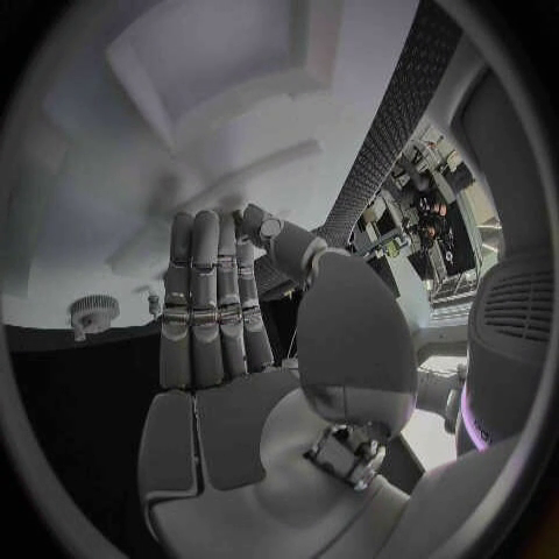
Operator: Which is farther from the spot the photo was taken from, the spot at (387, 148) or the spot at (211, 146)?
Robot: spot at (387, 148)
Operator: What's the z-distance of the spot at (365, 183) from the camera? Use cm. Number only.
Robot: 19.3
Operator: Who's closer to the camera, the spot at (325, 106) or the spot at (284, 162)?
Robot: spot at (325, 106)
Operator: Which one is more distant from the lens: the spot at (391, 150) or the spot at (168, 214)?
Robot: spot at (391, 150)
